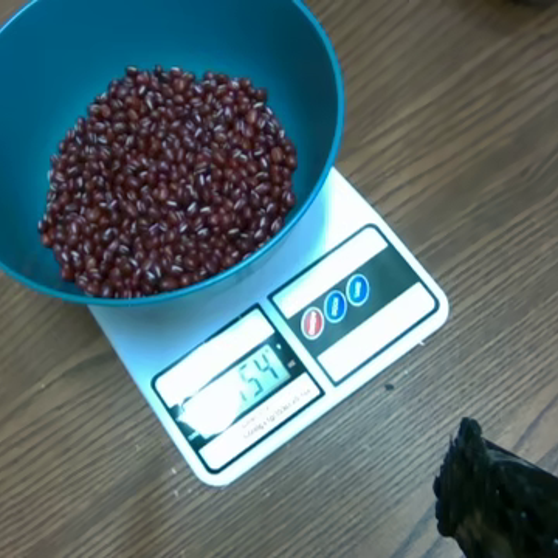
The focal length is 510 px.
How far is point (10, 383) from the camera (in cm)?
28.5
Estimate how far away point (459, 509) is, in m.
0.09
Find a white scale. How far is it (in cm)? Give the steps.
Location: (247, 355)
Edges: (149, 402), (397, 237)
Apparent span = sqrt((397 - 149)^2 + (402 - 237)^2) = 298 px
Actual span ≈ 15.2 cm
Distance from the camera = focal length * actual span / apparent span = 510 * 15.2 / 298 = 26.0 cm
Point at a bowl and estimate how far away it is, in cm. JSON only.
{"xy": [64, 47], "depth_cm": 25.7}
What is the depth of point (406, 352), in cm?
25.9
